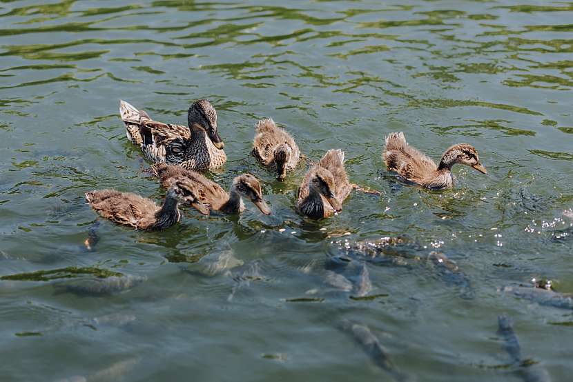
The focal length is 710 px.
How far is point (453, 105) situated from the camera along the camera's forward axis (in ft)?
39.5

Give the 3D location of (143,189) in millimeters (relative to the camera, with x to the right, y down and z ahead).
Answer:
(-1978, -24, 9883)

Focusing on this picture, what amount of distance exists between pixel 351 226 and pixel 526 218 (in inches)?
84.0

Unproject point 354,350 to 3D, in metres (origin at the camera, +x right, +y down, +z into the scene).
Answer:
(0.61, 1.44, 6.44)

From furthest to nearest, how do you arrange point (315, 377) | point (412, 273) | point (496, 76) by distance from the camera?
point (496, 76) > point (412, 273) > point (315, 377)

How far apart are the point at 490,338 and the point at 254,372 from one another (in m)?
2.20

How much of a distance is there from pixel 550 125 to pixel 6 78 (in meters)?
9.54

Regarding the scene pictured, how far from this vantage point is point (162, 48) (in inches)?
563

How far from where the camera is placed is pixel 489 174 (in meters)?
10.1

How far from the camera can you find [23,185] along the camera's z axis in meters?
9.62

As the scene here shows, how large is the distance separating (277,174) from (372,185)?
1.39 m

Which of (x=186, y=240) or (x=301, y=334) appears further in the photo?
(x=186, y=240)

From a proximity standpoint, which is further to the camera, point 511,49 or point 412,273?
point 511,49

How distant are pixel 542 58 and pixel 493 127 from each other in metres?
3.08

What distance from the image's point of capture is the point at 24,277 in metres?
7.67

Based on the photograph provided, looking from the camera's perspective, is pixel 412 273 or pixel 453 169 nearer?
pixel 412 273

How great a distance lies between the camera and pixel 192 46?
14352 millimetres

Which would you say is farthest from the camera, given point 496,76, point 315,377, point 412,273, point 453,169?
point 496,76

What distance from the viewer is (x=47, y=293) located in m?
7.39

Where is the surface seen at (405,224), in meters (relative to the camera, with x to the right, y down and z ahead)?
(1.45, 0.41, 8.69)

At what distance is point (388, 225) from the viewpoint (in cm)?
865

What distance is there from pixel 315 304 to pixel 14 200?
450 cm

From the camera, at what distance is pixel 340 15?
15836mm
